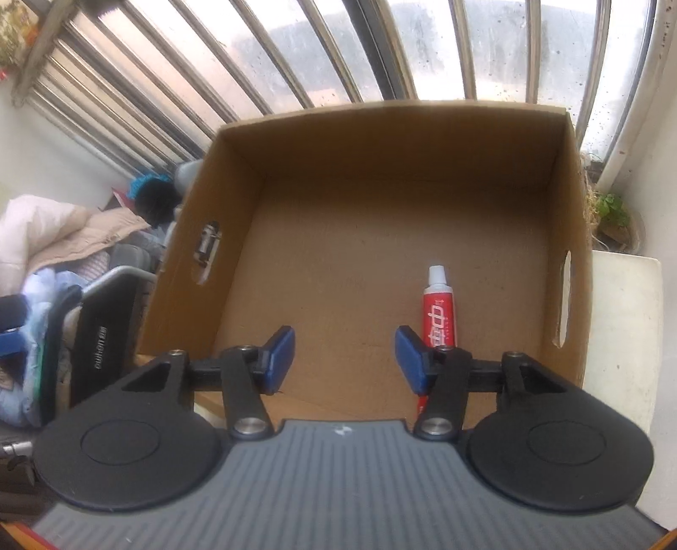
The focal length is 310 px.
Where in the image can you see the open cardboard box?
[394, 139]

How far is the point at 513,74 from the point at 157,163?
1.35m

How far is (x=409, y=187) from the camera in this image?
0.36m

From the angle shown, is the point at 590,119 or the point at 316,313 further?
the point at 590,119

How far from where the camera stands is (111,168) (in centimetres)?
133.0

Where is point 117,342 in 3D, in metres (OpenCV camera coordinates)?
(-0.484, 0.177, 0.546)

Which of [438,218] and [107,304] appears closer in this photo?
[438,218]

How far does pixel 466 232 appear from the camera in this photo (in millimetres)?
319

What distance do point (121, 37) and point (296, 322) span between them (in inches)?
31.02

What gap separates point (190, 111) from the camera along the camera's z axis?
776 millimetres

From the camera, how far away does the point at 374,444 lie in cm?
5.2

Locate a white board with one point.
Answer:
(622, 329)

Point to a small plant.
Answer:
(610,211)

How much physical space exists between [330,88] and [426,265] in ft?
1.71

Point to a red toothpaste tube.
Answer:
[439, 314]

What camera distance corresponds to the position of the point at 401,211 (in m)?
0.36

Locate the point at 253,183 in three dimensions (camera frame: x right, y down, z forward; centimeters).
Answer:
(-12.5, -10.8, 42.8)

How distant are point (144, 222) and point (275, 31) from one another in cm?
66.7

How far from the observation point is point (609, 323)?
292mm

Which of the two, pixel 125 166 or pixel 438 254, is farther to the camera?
pixel 125 166

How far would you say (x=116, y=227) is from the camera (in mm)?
753
